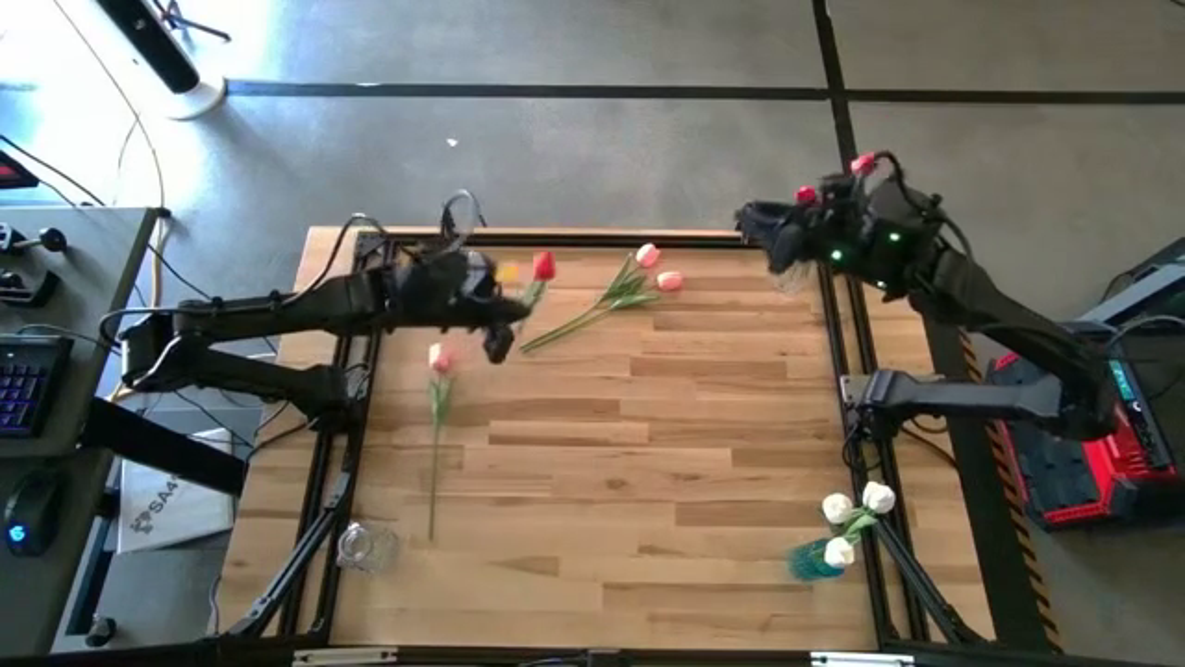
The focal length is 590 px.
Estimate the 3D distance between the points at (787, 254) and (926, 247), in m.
0.144
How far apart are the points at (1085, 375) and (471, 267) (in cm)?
74.4
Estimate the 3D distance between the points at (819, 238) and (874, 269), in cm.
7.3
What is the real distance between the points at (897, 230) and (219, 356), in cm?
83.8
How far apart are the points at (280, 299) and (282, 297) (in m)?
0.003
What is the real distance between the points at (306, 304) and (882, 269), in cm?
68.6
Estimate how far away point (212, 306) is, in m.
0.685
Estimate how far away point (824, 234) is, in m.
0.710
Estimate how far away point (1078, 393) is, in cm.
67.3
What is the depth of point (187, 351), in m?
0.684
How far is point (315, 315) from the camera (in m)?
0.713
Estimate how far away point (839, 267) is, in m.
0.715
